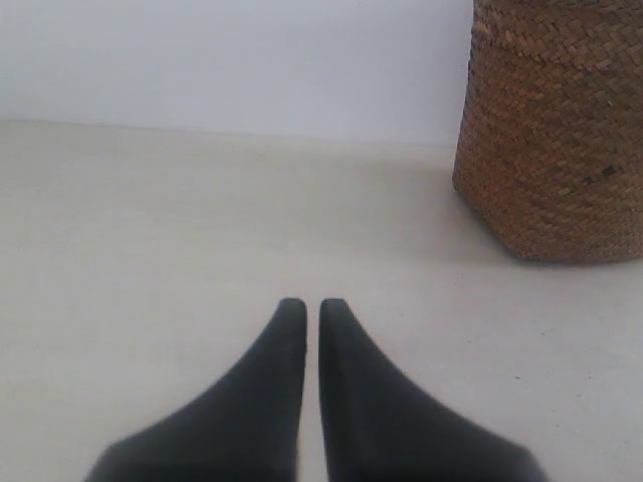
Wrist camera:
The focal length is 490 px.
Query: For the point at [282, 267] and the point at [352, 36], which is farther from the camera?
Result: The point at [352, 36].
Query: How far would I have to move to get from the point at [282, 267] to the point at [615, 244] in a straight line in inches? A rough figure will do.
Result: Approx. 12 inches.
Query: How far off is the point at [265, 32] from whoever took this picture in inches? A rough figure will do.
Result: Approx. 24 inches.
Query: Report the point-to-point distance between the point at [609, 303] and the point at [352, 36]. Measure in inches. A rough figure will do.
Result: Approx. 16 inches.
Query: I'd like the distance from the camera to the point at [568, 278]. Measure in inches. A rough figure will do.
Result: Approx. 17 inches.
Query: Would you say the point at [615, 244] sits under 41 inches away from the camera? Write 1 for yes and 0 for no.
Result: 1
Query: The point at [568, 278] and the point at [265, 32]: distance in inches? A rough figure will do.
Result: Approx. 17 inches.
